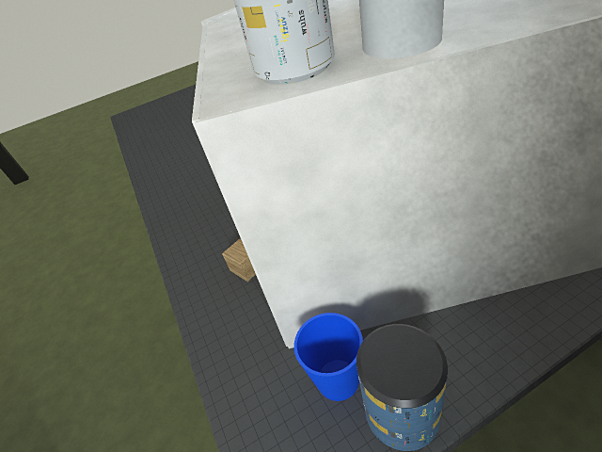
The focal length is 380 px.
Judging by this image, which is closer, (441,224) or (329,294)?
(441,224)

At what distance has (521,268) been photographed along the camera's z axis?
43.7 cm

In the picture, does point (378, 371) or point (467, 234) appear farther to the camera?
point (467, 234)

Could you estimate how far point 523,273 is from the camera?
444mm

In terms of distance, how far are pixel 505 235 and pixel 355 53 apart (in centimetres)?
24.5

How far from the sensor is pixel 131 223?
230.7cm

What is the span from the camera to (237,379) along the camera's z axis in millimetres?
447

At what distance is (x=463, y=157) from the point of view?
31.8 cm

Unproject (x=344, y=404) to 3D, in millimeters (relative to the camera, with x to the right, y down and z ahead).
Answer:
(47, 191, 403)

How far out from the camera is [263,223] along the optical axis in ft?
1.08

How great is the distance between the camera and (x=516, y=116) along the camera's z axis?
0.30m

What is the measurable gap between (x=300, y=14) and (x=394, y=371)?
0.27 meters

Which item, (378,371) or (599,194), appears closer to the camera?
(378,371)

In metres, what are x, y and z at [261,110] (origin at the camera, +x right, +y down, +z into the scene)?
(-0.027, -0.080, 0.262)

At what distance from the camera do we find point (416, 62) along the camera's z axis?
26.3 cm

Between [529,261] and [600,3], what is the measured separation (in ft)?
0.84

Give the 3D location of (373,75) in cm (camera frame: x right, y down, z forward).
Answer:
(5.0, -10.4, 26.1)

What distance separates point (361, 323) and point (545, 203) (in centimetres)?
23.3

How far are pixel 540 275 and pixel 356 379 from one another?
0.26 meters

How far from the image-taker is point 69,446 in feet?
4.47

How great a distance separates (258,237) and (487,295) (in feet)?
0.99
